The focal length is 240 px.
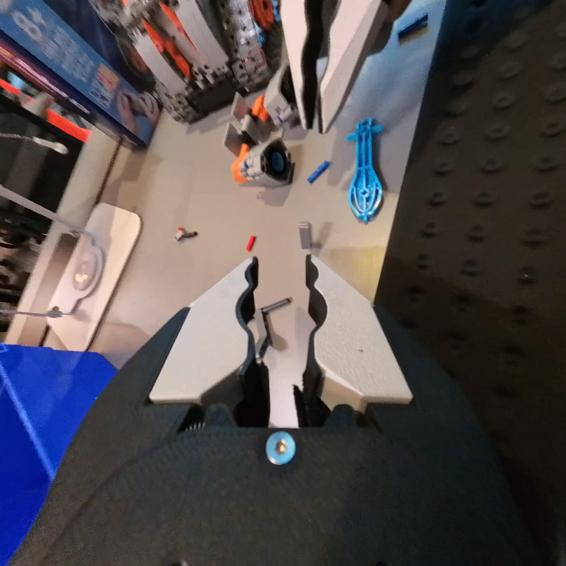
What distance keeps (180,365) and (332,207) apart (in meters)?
0.183

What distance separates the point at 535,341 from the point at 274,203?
0.699 feet

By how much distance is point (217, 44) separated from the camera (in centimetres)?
24.0

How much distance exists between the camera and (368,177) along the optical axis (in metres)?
0.194

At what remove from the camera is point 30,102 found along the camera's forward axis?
1.242 metres

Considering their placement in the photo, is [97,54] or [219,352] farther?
[97,54]

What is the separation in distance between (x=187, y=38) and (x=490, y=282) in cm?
35.6

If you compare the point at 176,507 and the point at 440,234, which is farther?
the point at 440,234

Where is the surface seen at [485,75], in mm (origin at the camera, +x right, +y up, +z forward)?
(133, 137, 157)

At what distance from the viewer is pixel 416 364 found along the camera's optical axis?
0.071 metres

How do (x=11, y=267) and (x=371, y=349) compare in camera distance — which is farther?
(x=11, y=267)

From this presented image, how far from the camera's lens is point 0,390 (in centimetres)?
25.9

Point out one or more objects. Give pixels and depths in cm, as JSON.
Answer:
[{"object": "black axle", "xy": [266, 324], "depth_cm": 21.3}, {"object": "black studded mat", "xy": [490, 214], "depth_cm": 13.8}]

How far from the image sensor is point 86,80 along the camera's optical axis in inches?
12.28

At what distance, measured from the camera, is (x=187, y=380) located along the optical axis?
67 millimetres

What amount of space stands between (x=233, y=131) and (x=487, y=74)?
200mm

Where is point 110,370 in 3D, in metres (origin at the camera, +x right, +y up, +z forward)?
(-0.209, -0.106, 0.289)

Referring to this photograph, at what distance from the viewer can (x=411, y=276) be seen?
0.151m
